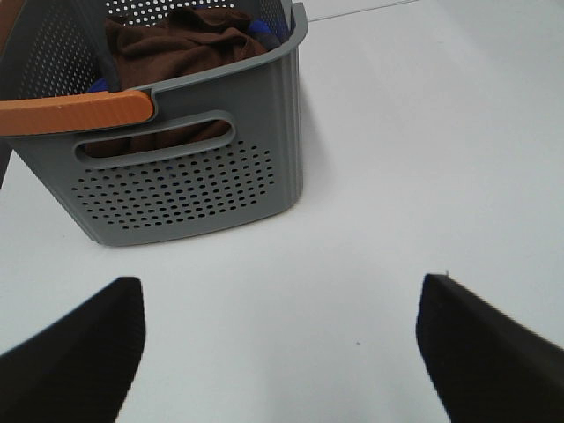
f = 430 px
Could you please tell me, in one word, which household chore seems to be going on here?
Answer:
Laundry
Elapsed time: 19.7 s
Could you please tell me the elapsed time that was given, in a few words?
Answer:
19.7 seconds
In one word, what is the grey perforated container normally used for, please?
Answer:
Storage
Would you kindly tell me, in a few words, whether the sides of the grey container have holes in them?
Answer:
Yes, they do.
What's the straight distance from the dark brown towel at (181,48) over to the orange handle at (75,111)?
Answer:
0.192 meters
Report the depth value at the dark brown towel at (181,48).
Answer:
0.457 meters
